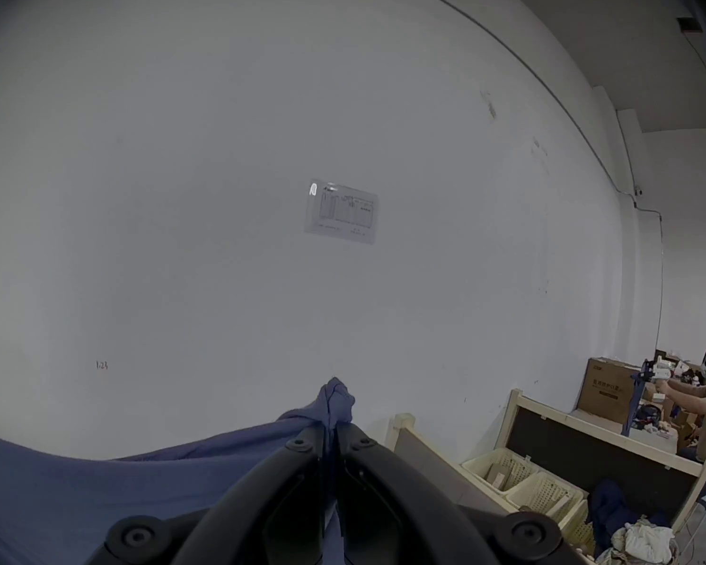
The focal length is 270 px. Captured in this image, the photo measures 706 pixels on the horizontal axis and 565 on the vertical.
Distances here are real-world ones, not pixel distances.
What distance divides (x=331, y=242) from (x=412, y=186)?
36.0 cm

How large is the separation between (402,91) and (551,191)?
1154mm

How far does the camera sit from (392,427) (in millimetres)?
826

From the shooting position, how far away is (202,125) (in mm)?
598

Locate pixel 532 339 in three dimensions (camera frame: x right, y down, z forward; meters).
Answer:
(0.986, 0.283, 1.248)

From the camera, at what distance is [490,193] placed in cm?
106.2

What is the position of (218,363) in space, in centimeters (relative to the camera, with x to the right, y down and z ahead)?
(-35.8, 21.0, 63.4)

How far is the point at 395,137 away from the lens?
85.0 cm

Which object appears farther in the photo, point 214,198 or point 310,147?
point 310,147

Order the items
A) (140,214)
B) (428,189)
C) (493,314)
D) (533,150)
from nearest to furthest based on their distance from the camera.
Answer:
(140,214)
(428,189)
(493,314)
(533,150)

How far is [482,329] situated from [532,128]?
1339 mm

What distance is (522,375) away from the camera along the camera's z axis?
122.6 cm

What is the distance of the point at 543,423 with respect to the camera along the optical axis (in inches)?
40.26

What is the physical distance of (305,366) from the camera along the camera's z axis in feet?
2.409

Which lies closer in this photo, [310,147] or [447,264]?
[310,147]

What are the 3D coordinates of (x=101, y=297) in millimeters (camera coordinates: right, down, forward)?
(-656, 19, 497)

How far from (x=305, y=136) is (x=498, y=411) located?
4.795 feet

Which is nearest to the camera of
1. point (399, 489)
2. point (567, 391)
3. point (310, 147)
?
point (399, 489)

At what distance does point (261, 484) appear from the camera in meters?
0.056

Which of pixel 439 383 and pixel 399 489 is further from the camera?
pixel 439 383

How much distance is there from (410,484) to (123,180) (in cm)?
84.7

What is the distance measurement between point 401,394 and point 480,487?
442 millimetres

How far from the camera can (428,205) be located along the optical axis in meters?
0.907
